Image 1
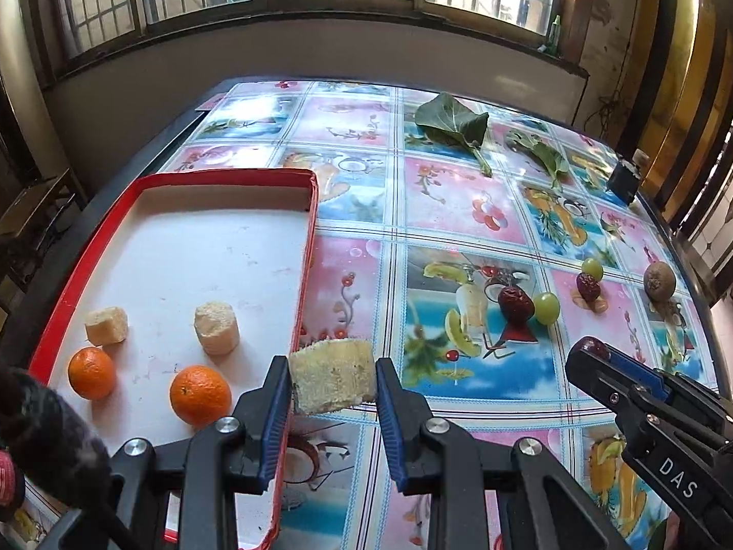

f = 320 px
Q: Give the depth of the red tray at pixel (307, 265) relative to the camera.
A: Approx. 8.2 inches
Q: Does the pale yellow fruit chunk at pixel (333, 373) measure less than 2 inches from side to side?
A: Yes
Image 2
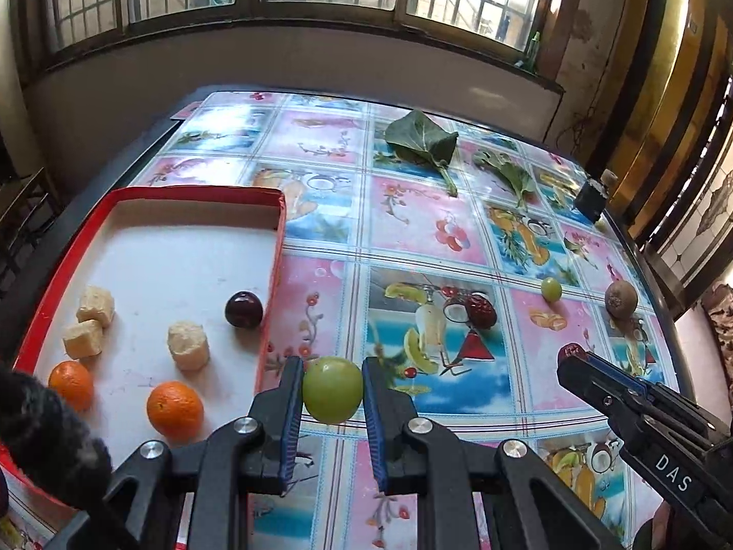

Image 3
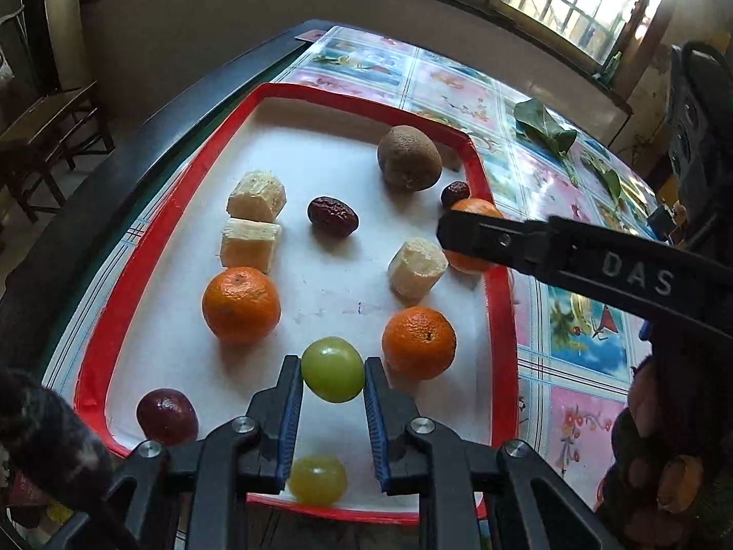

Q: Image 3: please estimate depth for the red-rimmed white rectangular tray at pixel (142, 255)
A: Approx. 5.7 inches
